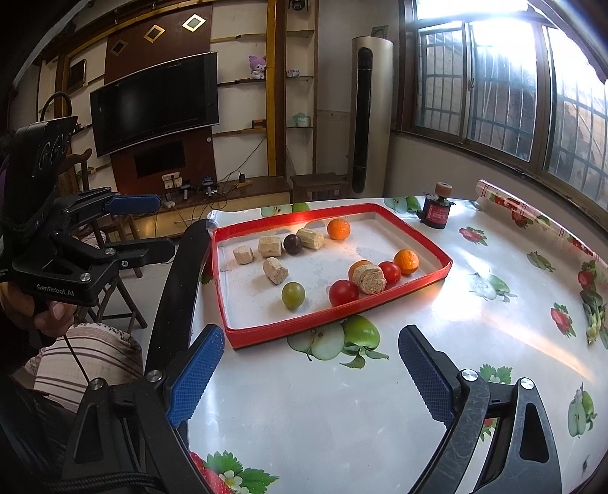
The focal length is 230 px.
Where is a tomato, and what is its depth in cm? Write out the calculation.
Position in the image: (342, 292)
Edge pixels: (328, 295), (357, 288)
Size in the image = sqrt((357 - 328)^2 + (295 - 288)^2) = 30 px
True size: about 3.1 cm
Distance from the camera = focal length * true size / size in the image = 230 * 3.1 / 30 = 23.8 cm
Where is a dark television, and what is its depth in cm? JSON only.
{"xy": [171, 97], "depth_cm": 132.0}
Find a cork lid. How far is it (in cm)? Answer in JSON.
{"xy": [442, 189], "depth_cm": 38.5}
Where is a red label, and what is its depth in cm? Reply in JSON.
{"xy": [437, 213], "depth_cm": 40.9}
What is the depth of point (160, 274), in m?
1.452
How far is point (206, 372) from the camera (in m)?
0.086
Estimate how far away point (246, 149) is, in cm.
191.1
